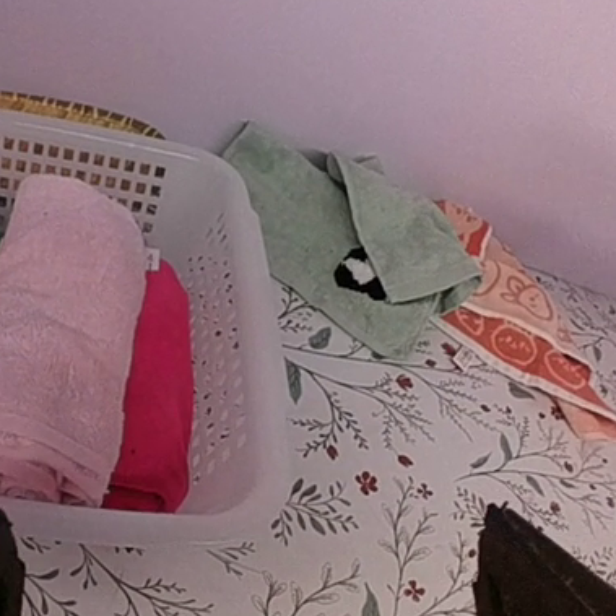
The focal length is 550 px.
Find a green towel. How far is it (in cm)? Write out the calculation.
Position in the image: (314, 221)
Edge pixels: (229, 145), (448, 311)
Apparent span = √((448 − 229)² + (311 − 145)²) = 275 px
True span ≈ 25.6 cm
Distance from the camera = focal length × true span / apparent span = 550 × 25.6 / 275 = 51.2 cm
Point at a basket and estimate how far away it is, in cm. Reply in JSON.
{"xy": [184, 197], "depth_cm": 37.0}
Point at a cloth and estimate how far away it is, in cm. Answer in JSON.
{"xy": [26, 425], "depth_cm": 17.2}
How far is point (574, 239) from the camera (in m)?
0.61
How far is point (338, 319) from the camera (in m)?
0.45
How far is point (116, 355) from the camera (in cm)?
22.4
